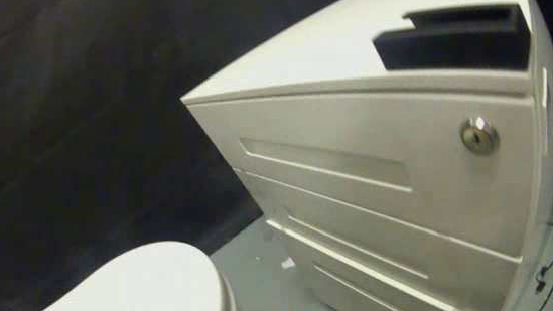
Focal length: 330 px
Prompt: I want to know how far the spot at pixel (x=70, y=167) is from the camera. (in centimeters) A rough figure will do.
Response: 85

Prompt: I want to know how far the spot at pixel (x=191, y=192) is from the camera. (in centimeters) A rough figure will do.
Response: 111

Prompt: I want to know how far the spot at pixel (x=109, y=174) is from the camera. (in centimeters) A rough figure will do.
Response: 93

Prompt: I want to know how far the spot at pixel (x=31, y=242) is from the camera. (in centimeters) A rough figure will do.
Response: 80

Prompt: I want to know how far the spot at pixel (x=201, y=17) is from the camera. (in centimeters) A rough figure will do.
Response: 103

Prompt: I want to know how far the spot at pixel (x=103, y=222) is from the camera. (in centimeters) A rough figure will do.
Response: 94

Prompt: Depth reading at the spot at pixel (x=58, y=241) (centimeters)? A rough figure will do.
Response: 85

